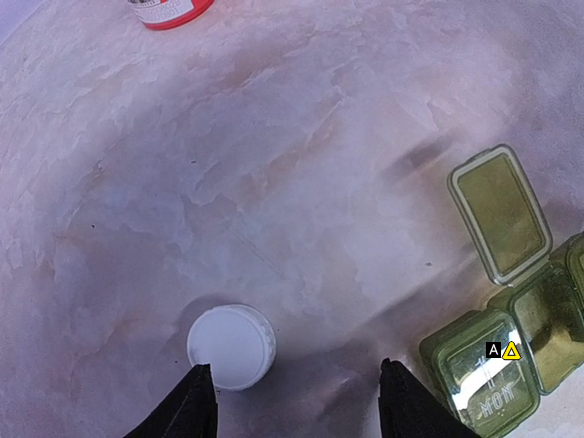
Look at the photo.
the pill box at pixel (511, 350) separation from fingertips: 7cm.
